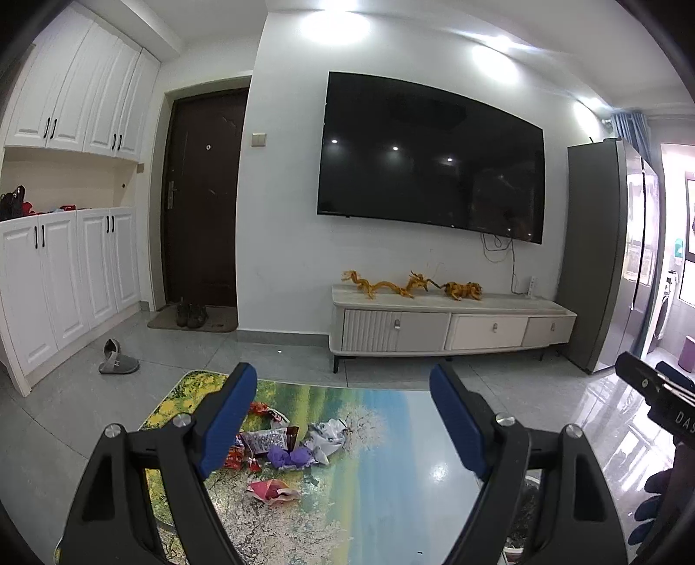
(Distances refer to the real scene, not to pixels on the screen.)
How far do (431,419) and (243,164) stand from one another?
1550 mm

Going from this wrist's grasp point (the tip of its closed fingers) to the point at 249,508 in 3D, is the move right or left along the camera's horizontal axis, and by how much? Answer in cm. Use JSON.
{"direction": "left", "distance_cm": 12.6}

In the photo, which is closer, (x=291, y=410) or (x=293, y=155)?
(x=291, y=410)

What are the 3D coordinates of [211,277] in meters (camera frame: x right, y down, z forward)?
(-1.153, -0.142, 2.118)

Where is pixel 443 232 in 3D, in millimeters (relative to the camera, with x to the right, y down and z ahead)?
(611, -374, 1527)

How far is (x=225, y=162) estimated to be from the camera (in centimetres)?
187.3

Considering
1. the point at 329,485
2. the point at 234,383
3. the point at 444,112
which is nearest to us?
the point at 234,383

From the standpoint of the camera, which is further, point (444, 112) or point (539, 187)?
point (539, 187)

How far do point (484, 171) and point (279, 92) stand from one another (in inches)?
53.07

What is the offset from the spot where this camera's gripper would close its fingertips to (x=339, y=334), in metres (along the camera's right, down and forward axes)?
(-0.025, 0.173, 1.211)

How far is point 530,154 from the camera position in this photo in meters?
1.328

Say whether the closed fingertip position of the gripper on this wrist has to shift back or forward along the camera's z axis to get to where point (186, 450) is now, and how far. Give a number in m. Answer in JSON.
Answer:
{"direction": "back", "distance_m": 0.072}

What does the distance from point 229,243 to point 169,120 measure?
1399mm

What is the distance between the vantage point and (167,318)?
1.829 meters

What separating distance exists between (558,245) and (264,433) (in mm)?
2313

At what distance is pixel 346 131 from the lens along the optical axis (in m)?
1.265

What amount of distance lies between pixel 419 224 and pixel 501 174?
682 millimetres

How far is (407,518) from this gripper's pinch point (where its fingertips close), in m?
0.304

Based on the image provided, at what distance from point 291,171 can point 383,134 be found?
560 mm

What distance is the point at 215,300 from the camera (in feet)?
7.134

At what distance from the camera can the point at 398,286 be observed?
1598 mm

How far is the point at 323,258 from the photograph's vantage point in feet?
5.029

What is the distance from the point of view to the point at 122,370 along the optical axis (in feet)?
3.460

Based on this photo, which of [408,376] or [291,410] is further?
[408,376]

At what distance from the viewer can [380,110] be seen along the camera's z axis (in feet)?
4.062

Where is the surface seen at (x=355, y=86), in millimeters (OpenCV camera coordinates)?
(64, -1182, 1188)

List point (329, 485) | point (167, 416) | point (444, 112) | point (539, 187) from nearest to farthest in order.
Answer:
point (329, 485) → point (167, 416) → point (444, 112) → point (539, 187)
